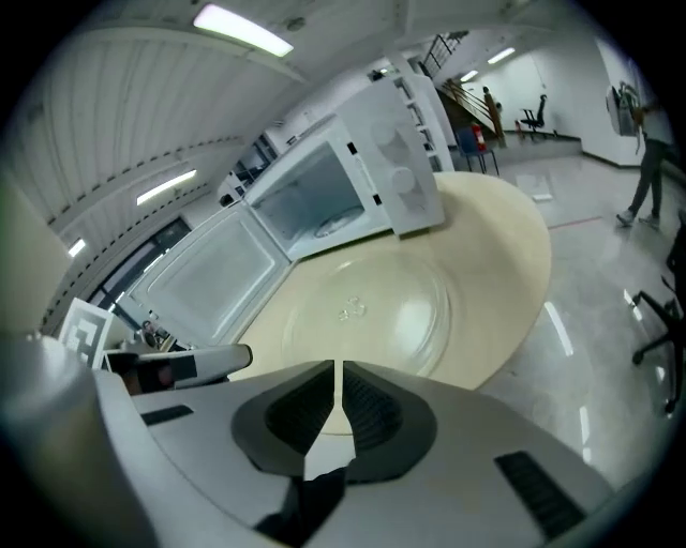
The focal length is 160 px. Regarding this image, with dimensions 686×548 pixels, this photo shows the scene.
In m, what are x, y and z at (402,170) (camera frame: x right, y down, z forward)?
(0.091, -0.161, 0.201)

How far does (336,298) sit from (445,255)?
0.632 feet

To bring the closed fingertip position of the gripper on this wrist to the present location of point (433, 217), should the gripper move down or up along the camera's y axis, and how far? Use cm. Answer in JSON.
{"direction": "up", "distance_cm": 16.1}

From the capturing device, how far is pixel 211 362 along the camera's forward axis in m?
0.111

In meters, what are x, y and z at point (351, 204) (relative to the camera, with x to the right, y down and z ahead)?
(0.038, -0.263, 0.527)

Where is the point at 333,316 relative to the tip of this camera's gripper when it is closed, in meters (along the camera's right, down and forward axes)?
(-0.003, 0.003, 0.148)

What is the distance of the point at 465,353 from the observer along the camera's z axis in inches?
4.80

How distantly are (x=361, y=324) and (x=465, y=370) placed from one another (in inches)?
5.22

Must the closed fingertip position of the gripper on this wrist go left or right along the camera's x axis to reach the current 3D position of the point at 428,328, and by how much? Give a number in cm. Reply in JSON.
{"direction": "right", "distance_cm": 10.4}

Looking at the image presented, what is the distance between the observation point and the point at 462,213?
26.6 cm

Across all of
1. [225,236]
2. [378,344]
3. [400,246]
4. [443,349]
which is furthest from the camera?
[225,236]

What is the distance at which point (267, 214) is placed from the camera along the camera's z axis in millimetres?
440

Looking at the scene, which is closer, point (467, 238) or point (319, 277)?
point (467, 238)

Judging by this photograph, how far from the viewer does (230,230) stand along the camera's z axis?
362 millimetres

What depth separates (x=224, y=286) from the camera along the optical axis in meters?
0.348

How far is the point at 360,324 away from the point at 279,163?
0.349 metres

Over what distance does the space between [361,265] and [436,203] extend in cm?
17.4

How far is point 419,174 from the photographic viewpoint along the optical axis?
20.3 centimetres

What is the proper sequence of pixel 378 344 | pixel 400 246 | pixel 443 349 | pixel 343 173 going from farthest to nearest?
pixel 343 173 > pixel 400 246 > pixel 378 344 > pixel 443 349

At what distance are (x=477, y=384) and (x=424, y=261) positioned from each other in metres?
0.181

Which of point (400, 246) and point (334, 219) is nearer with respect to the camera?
point (400, 246)

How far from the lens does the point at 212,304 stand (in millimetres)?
320

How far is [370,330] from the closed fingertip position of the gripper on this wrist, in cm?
10.6

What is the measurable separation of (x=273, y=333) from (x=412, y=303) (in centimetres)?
26.2

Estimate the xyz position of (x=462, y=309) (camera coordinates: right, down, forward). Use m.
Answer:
(0.135, 0.032, 0.153)

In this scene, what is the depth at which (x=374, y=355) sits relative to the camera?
0.172 m

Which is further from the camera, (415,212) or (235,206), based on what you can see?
(235,206)
